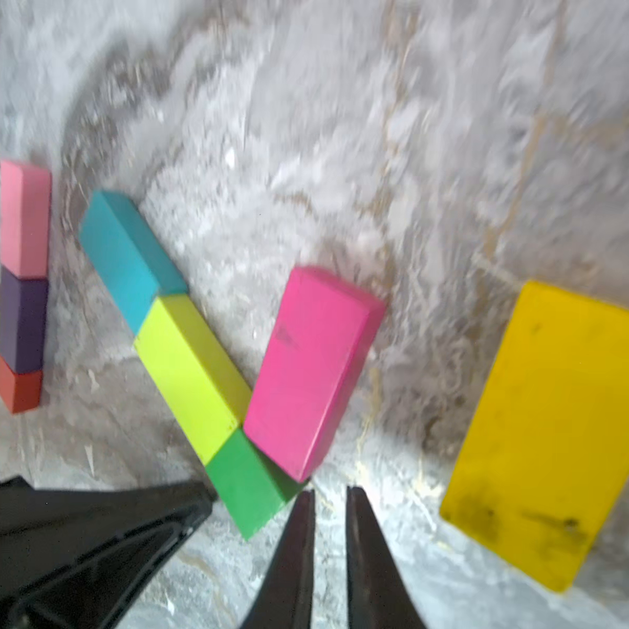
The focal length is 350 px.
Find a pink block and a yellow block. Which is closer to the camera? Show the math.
Pink block: pixel (23, 180), depth ≈ 19.7 cm
Yellow block: pixel (589, 365), depth ≈ 7.2 cm
Comparison: 7.2 < 19.7
Closer: yellow block
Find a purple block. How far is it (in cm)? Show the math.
Pixel: (20, 293)
Edge pixels: (17, 374), (23, 279)
Apparent size = √((23 - 17)² + (374 - 279)²) = 95 px
True size ≈ 6.1 cm
Depth = focal length × true size / apparent size = 350 × 6.1 / 95 = 22.5 cm
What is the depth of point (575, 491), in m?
0.076
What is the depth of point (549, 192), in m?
0.085
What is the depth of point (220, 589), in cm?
16.7
